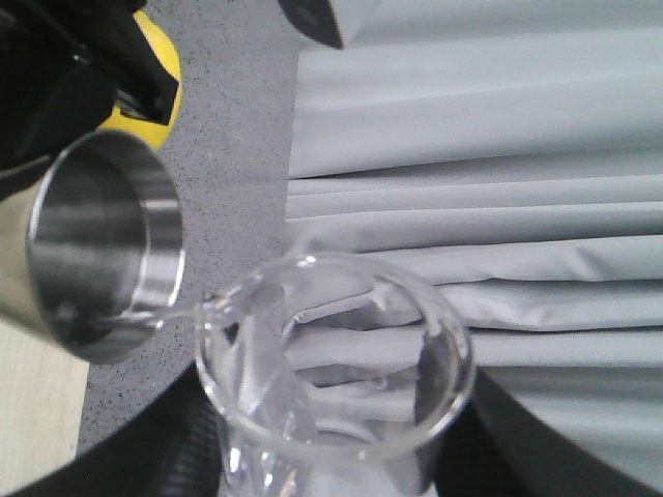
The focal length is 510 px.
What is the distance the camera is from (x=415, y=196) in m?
0.60

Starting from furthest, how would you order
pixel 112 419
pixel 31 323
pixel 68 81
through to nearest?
pixel 112 419, pixel 68 81, pixel 31 323

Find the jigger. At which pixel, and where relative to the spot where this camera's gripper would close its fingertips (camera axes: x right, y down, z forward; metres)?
(104, 249), offset (-0.053, -0.029, -0.001)

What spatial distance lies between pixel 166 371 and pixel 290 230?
0.27 m

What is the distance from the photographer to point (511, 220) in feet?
1.83

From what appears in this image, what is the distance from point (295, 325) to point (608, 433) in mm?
490

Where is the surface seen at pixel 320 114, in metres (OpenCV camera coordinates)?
(-0.019, -0.164, 0.675)

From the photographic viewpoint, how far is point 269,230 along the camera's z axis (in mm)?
599

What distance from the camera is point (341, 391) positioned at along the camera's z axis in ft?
0.47

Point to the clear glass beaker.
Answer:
[332, 362]

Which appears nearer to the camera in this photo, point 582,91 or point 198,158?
point 198,158

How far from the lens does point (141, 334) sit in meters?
0.11

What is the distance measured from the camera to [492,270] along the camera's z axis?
1.771ft

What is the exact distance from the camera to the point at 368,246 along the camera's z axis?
0.62 metres

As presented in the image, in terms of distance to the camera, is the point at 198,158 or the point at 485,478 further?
the point at 198,158

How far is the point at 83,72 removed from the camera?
13.2 centimetres

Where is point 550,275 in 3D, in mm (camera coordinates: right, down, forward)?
(226, 40, 536)

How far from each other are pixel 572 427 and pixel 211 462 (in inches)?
19.64

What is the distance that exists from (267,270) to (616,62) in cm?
66.8
